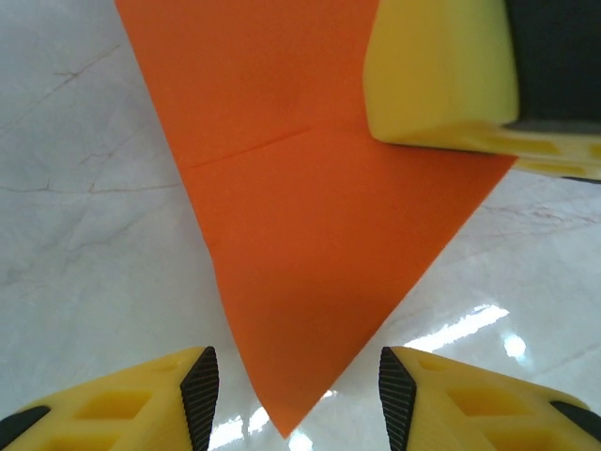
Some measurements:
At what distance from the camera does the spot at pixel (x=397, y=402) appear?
The spot at pixel (x=397, y=402) sits about 0.080 m away.
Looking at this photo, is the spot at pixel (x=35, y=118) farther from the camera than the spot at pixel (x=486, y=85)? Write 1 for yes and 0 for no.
1
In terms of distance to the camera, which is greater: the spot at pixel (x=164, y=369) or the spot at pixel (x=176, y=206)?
The spot at pixel (x=176, y=206) sits farther back.
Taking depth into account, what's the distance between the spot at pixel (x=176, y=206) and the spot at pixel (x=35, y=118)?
Around 0.056 m, point to point.
